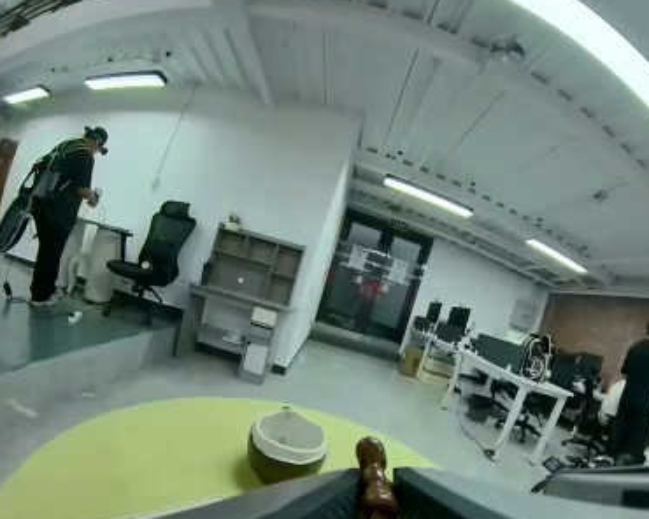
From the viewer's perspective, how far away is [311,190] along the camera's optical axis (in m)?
2.67

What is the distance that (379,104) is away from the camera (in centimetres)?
249.3

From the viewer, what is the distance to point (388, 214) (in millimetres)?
4484

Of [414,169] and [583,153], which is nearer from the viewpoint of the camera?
[583,153]

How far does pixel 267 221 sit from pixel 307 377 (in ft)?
5.26

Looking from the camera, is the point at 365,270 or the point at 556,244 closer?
the point at 556,244

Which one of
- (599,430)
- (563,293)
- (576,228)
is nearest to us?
(599,430)

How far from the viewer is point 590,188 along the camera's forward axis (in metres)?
1.96

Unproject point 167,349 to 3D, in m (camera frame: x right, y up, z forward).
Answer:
(-1.390, -0.708, 2.096)

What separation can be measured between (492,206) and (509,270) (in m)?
1.73

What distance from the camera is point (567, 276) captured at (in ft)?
12.06

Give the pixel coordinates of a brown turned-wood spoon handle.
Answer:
(370, 474)

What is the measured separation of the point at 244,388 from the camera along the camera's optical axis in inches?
76.51

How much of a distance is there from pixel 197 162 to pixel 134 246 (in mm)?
1085

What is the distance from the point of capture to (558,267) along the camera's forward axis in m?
3.61

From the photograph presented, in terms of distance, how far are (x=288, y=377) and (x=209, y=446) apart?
7.533 ft

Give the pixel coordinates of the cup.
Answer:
(290,446)

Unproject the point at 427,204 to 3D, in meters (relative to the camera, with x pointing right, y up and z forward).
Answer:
(1.559, 0.912, 4.014)

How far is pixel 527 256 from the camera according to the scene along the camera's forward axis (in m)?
3.74
